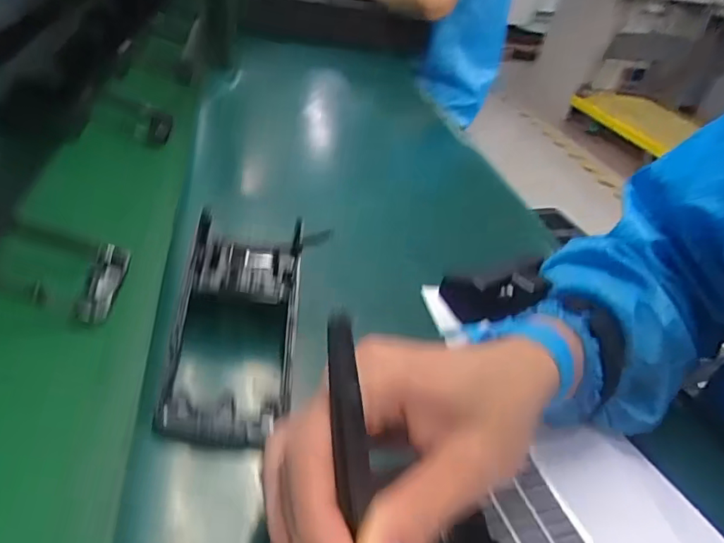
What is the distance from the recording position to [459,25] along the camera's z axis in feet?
3.469

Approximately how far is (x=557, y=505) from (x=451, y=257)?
1.077 metres

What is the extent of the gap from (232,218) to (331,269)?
281mm

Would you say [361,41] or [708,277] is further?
[361,41]

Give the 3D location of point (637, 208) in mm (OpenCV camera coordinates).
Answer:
(180, -42, 358)

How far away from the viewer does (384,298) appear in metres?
1.362

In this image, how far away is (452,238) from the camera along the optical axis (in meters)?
1.311

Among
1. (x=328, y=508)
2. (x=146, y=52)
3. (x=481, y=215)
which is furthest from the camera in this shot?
(x=481, y=215)

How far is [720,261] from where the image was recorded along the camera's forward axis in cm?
32.1

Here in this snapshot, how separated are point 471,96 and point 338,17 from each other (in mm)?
377

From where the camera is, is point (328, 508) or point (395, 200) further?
point (395, 200)

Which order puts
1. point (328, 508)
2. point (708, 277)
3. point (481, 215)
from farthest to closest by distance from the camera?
1. point (481, 215)
2. point (708, 277)
3. point (328, 508)

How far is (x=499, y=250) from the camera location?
1.370 m

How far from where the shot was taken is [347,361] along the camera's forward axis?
0.180 meters

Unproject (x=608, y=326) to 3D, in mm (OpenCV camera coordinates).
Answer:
(138, 31, 306)

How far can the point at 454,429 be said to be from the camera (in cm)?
20.2

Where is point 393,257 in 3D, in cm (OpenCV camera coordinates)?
(7.7, -3.6, 130.5)

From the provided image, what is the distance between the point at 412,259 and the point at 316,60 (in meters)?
0.550

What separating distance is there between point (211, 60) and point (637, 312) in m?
0.702

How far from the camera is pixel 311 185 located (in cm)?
113.4

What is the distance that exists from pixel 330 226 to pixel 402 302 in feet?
0.991

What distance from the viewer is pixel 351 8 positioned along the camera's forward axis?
102.0cm

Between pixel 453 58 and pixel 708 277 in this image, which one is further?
pixel 453 58
